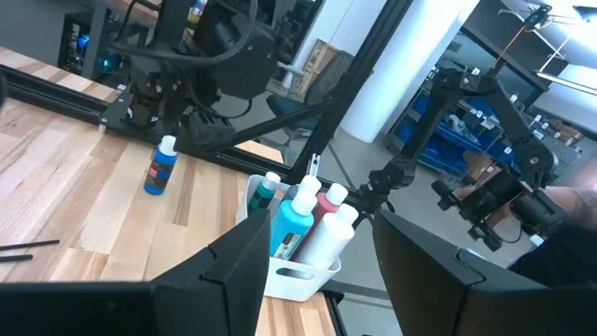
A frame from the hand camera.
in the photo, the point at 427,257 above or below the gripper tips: Below.
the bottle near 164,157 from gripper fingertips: 42.1 cm.
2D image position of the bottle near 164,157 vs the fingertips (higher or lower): Higher.
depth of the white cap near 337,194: 44.9 cm.
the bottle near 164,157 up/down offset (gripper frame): Down by 8.4 cm.
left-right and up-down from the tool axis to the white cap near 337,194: Right by 4.3 cm; down by 13.1 cm.
